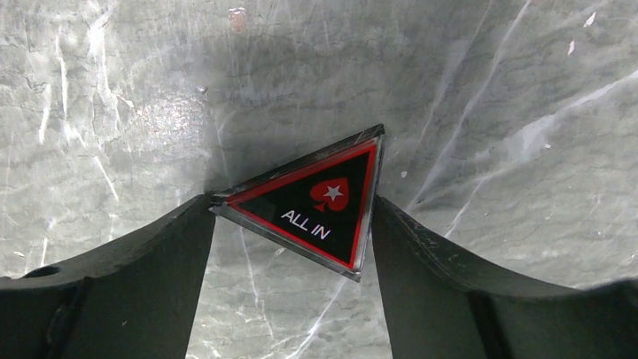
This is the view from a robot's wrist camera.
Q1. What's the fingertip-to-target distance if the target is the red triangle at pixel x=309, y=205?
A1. Straight-line range from the fingertips to the red triangle at pixel x=309, y=205: 0.4 in.

